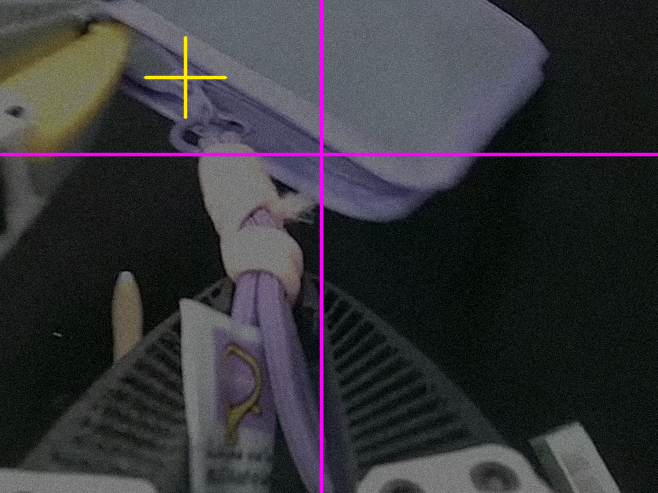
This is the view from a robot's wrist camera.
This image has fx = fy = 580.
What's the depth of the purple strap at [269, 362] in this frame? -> 11.6 cm.
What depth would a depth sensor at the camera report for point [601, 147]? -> 30.3 cm.
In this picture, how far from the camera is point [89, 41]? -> 19.1 cm.
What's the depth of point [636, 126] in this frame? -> 31.0 cm.
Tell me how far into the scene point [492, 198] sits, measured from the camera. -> 28.7 cm.
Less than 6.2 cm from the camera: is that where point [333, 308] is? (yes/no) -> No.
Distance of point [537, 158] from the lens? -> 29.8 cm.
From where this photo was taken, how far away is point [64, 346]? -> 24.6 cm.
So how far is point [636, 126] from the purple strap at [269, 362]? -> 27.4 cm.
